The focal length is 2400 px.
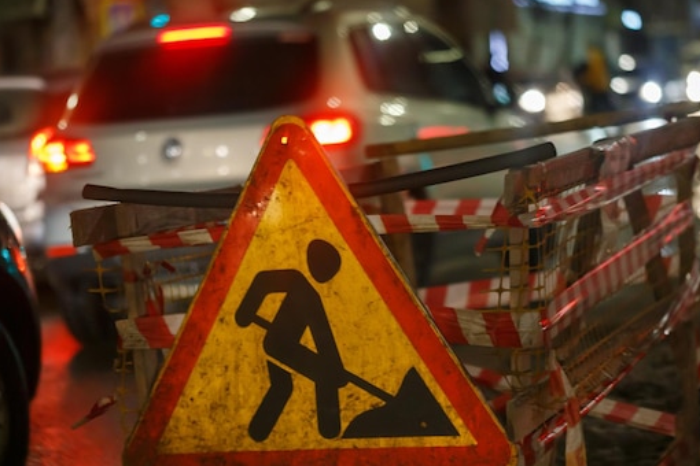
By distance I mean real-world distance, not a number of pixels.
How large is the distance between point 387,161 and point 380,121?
4.02 metres

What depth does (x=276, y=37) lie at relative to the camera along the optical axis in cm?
1358

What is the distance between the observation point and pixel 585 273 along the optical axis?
7.38 m

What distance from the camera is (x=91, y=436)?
1055cm

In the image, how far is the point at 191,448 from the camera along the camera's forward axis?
6.11 m

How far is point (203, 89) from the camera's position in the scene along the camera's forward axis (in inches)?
530

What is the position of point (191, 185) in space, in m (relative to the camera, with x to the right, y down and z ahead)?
(-0.85, -0.25, 12.92)

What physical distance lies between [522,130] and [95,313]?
4770 mm

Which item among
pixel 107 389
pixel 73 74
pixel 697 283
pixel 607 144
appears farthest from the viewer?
pixel 73 74

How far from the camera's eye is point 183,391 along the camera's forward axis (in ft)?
20.0

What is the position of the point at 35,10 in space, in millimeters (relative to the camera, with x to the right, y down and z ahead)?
(-6058, -4289, 46181)

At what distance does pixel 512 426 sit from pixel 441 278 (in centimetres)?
1066

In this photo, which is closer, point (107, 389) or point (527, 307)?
point (527, 307)

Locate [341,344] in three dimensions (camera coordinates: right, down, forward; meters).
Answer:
(-0.02, 0.28, 5.93)

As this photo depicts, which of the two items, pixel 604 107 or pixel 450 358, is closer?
pixel 450 358

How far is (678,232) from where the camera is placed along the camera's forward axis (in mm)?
8517

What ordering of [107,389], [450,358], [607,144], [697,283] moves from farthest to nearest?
1. [107,389]
2. [697,283]
3. [607,144]
4. [450,358]

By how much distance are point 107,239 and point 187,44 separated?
23.6ft

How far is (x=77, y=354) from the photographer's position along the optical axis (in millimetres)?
13611

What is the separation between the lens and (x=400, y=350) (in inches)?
231

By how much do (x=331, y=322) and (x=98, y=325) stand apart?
312 inches

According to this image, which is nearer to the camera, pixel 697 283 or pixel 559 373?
pixel 559 373

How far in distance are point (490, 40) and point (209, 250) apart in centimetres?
6464
